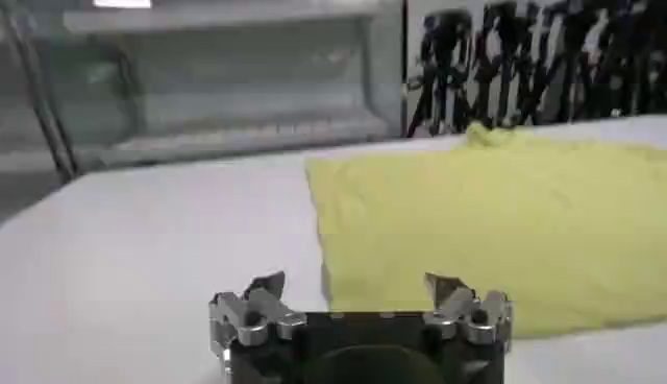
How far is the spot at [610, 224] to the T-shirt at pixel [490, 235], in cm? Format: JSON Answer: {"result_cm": 11.4}
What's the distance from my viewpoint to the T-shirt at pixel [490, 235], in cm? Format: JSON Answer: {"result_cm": 30.8}
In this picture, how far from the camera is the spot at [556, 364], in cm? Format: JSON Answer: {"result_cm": 18.9}
